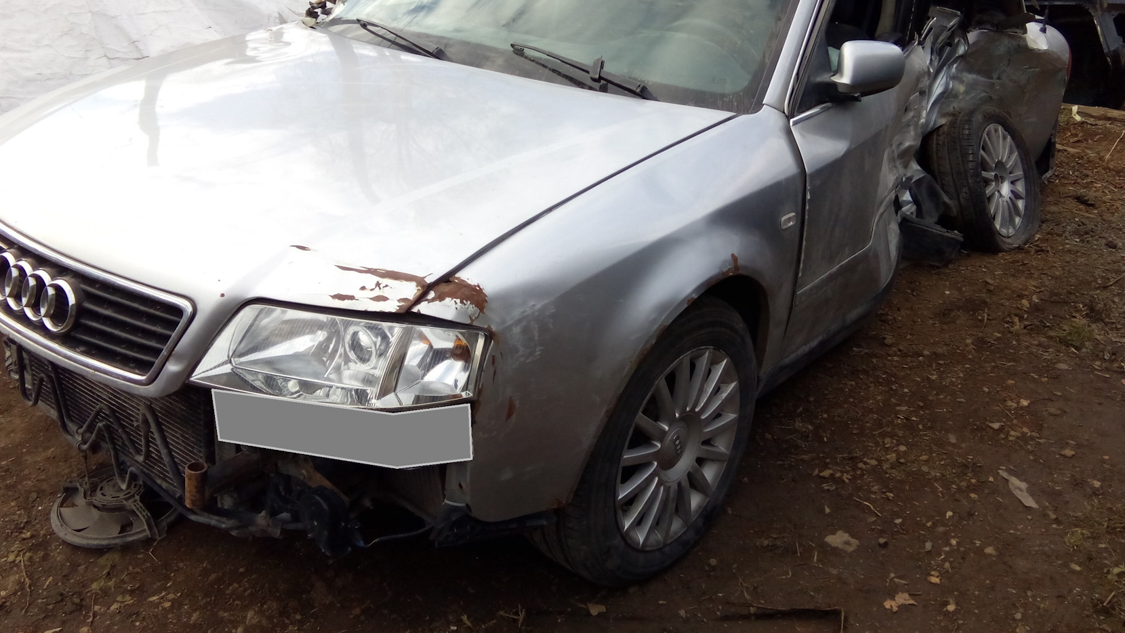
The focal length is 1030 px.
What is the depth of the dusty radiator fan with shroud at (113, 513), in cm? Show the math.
Opposite edges: (53, 530), (174, 507)
Real size ≈ 33.7 cm
Size in the image = sqrt((174 - 53)^2 + (530 - 507)^2) = 123 px
Distance from the camera = focal length * real size / size in the image = 1030 * 33.7 / 123 = 282.2 cm
